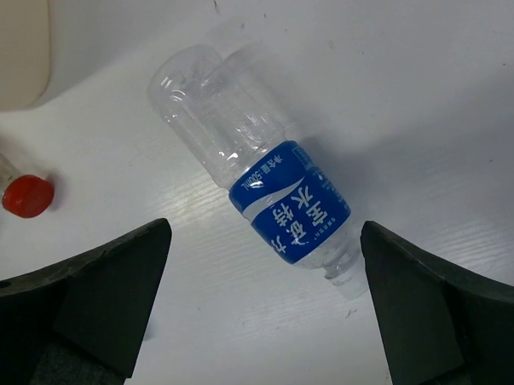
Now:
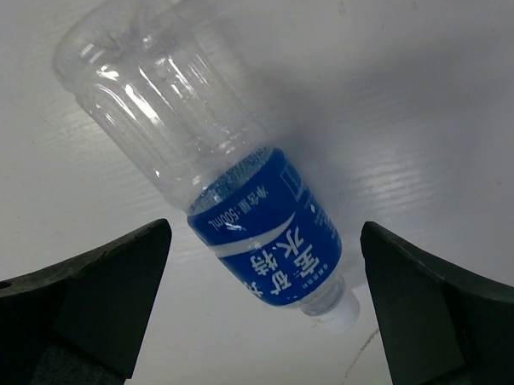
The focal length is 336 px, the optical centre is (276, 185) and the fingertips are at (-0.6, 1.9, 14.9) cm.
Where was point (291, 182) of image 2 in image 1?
[301, 156]
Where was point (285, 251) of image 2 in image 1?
[298, 203]
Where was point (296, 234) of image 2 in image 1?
[306, 191]
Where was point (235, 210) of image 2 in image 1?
[259, 172]
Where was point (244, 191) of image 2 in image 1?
[265, 159]
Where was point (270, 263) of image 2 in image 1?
[288, 214]
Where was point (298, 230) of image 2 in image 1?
[308, 188]
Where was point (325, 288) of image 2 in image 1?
[337, 245]
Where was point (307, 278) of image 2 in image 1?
[318, 228]
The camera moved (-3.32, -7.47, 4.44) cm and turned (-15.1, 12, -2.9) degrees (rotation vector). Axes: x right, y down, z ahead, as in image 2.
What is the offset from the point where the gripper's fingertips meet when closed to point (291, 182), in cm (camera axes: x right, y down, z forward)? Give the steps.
Same point in image 1: (301, 156)
Lens distortion: small
With the camera's turn undone = (301, 156) rotated by (15.1, -12, 2.9) degrees = (233, 61)
Disparity in y = 61 − 182 = -121 px
Pixels from centre = 61 − 185 = -124 px
Depth = (focal length × move down − pixels from centre × move ahead) / disparity = (336 × (-7.47) − (-124) × 4.44) / (-121) = (-2509.92 − (-550.56)) / (-121) = -1959.36 / (-121) = 16.2 cm
Right of the camera = (x − centre x) × depth / focal length = (291 − 276) × 16.2 / 336 = 0.7 cm
Down from the camera = (y − centre y) × depth / focal length = (182 − 185) × 16.2 / 336 = -0.1 cm
Offset = (right, down, depth) − fingertips = (0.7, -0.1, 16.2) − (-0.6, 1.9, 14.9) = (1.3, -2.0, 1.3) cm
Would closing now pinch that exact spot? no
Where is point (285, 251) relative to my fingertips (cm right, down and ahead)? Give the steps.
Same point in image 1: (298, 203)
Lens distortion: small
With the camera's turn undone = (298, 203) rotated by (15.1, -12, 2.9) degrees = (228, 112)
Disparity in y = 112 − 251 = -139 px
Pixels from centre = 112 − 185 = -73 px
Depth = (focal length × move down − pixels from centre × move ahead) / disparity = (336 × (-7.47) − (-73) × 4.44) / (-139) = (-2509.92 − (-324.12)) / (-139) = -2185.8 / (-139) = 15.7 cm
Right of the camera = (x − centre x) × depth / focal length = (285 − 276) × 15.7 / 336 = 0.4 cm
Down from the camera = (y − centre y) × depth / focal length = (251 − 185) × 15.7 / 336 = 3.1 cm
Offset = (right, down, depth) − fingertips = (0.4, 3.1, 15.7) − (-0.6, 1.9, 14.9) = (1.0, 1.2, 0.8) cm
Would closing now pinch that exact spot? maybe
